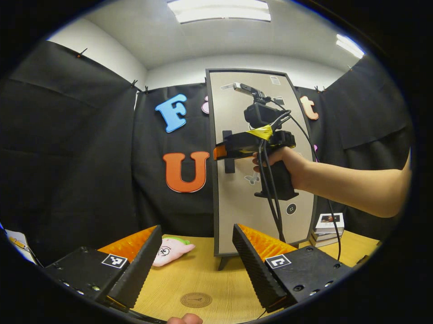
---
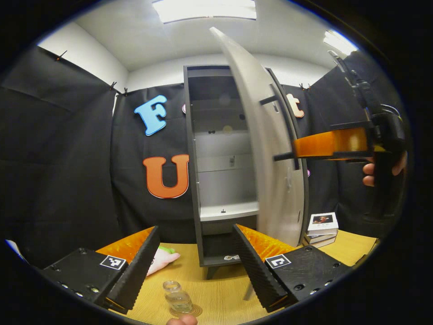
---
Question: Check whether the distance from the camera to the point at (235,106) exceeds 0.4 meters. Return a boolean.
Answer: True

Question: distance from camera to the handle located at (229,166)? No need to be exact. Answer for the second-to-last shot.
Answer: Roughly 0.44 meters

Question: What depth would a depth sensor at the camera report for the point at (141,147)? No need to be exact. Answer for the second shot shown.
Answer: Roughly 0.83 meters

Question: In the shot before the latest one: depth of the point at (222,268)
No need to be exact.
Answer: Roughly 0.45 meters

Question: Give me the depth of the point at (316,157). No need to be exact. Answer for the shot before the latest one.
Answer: Roughly 0.44 meters

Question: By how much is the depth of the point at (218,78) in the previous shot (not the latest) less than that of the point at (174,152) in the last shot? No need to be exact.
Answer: 0.35 meters

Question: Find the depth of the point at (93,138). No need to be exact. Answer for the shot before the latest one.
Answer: Roughly 0.60 meters

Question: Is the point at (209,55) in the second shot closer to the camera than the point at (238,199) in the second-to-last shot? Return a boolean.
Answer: False

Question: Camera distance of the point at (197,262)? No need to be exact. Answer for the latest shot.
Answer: Roughly 0.54 meters

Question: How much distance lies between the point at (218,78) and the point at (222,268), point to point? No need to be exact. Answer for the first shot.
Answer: Roughly 0.89 meters

